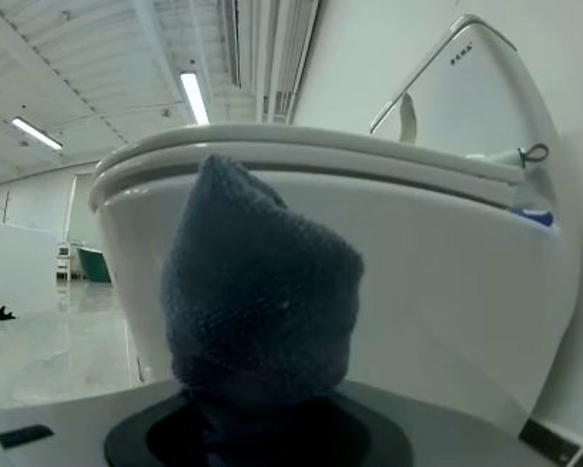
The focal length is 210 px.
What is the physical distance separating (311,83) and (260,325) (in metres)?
2.42

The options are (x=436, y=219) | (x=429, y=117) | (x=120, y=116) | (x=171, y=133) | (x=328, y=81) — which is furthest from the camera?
(x=120, y=116)

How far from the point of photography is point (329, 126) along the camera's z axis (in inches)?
57.60

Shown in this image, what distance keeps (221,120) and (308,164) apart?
3.99 metres

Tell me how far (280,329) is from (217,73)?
130.59 inches

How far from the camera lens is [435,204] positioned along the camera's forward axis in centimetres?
11.9

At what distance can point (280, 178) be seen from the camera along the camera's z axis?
104mm

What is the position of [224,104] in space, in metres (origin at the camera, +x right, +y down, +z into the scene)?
(-0.965, -2.009, 3.045)

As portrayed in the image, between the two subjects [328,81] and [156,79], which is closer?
[328,81]

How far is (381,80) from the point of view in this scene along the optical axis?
81.4 centimetres

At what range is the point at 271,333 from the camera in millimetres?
59

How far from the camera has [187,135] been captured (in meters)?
0.10

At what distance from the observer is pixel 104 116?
2.68m

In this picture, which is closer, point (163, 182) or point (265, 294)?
point (265, 294)

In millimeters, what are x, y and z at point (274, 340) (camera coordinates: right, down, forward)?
(-5, 32, 59)

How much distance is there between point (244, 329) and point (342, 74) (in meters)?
1.57

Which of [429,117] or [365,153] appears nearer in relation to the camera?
[365,153]

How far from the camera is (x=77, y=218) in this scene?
3.45 meters

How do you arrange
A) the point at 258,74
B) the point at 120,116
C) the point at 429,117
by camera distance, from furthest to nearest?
1. the point at 120,116
2. the point at 258,74
3. the point at 429,117

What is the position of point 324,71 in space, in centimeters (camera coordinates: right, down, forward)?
(28.2, -127.9, 155.5)

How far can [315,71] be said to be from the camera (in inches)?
70.78

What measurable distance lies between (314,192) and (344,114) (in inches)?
52.66

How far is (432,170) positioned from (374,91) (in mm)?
1010
